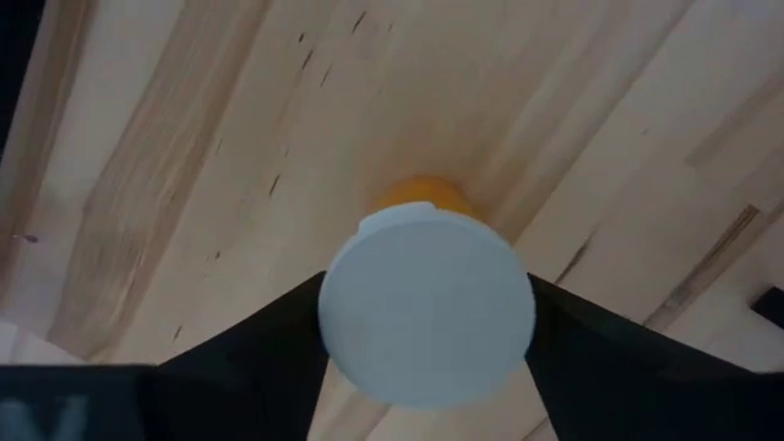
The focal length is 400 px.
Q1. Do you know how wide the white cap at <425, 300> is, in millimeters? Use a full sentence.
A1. To fit around the white cap at <425, 300>, the fingers should spread 43 millimeters.

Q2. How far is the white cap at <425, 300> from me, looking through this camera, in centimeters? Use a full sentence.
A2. The distance from the camera to the white cap at <425, 300> is 7.9 centimeters.

